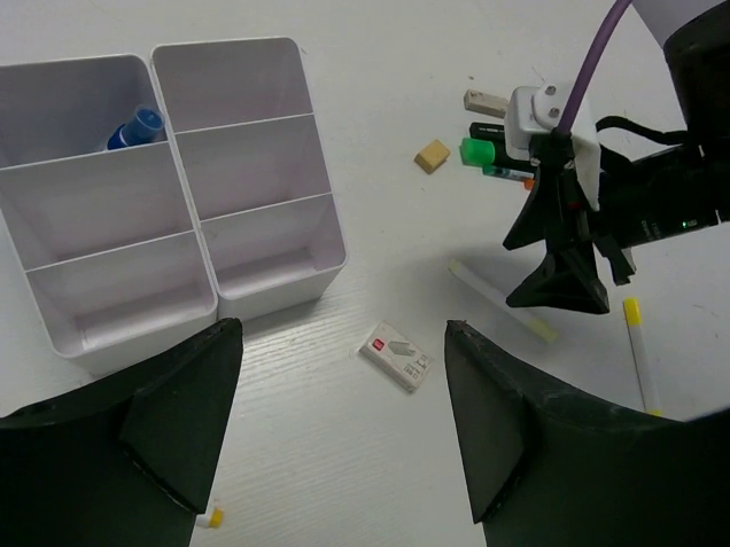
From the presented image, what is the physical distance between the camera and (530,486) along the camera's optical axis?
0.250ft

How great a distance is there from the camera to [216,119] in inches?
13.10

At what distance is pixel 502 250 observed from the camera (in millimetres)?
459

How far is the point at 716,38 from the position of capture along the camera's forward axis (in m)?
0.225

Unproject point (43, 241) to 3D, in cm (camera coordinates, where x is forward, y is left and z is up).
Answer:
(29.6, 21.6, 2.2)

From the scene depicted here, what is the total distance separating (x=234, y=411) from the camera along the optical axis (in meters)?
0.328

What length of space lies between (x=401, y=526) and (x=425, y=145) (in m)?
0.361

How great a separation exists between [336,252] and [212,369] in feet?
0.726

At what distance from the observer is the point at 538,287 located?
34.7 cm

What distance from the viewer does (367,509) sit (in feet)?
1.084

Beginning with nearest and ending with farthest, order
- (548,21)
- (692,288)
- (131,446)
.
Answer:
(131,446)
(692,288)
(548,21)

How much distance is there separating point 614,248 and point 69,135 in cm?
36.4

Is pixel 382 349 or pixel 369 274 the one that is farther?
pixel 369 274

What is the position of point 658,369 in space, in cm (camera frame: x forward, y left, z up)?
(46.3, -30.2, -9.9)

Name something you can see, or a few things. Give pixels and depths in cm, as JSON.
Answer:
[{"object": "pale six-compartment plastic tray", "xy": [280, 289], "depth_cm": 31.2}]

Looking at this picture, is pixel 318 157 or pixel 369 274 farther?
pixel 369 274

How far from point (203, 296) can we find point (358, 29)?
36.4 centimetres

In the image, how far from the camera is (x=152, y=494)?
0.085m
